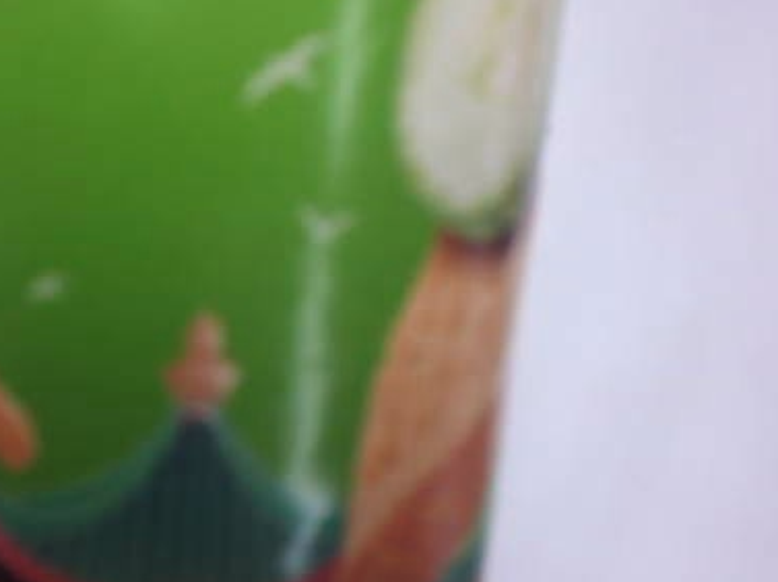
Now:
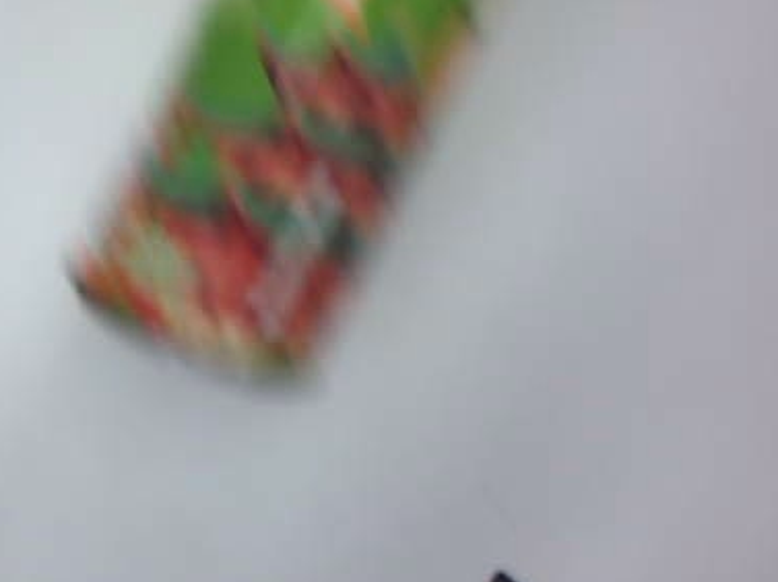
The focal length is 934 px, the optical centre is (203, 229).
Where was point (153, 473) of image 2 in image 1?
out of view
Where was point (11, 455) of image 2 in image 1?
out of view
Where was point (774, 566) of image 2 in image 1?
out of view
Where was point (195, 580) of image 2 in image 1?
out of view
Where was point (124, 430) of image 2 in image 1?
out of view
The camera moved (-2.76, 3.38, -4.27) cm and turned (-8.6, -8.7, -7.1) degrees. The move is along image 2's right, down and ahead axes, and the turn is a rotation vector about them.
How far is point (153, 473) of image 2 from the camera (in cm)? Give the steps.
Match in image 1: out of view, so can't triangulate
Estimated depth: about 27.0 cm
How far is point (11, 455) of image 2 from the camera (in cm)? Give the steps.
Match in image 1: out of view, so can't triangulate
Estimated depth: about 27.7 cm
